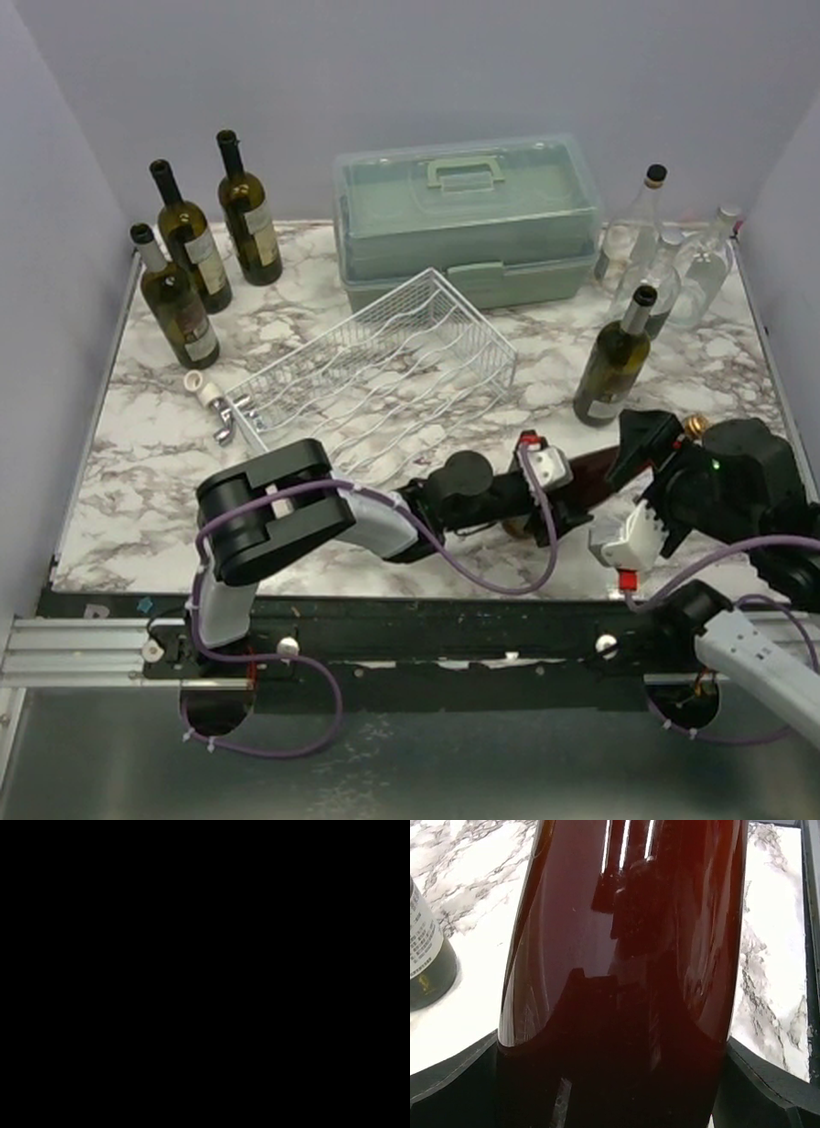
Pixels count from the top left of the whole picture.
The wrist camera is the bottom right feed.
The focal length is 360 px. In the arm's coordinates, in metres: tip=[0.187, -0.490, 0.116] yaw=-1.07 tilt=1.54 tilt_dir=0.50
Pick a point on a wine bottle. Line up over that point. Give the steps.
Wine bottle: pixel (622, 950)
Where the gripper would land: (608, 1036)
Gap right in the picture: about 0.007 m
Gap up in the picture: about -0.019 m, after correcting for the viewing angle (in raw pixels, the point is above the landing spot)
Picture right, in the arm's axes = (cos(yaw), sin(yaw)) = (cos(-1.07), sin(-1.07)) = (0.480, -0.877)
Picture up, in the arm's axes = (-sin(yaw), cos(yaw)) = (0.877, 0.480)
Move = gap right * picture right + gap up * picture up = 0.007 * (0.480, -0.877) + (-0.019) * (0.877, 0.480) = (-0.013, -0.015) m
New position = tip + move = (0.187, -0.490) + (-0.013, -0.015) = (0.174, -0.505) m
Distance to move = sqrt((-0.013)^2 + (-0.015)^2) = 0.01985 m
Lined up to begin with (within 0.02 m)? 0.01985 < 0.02, so yes
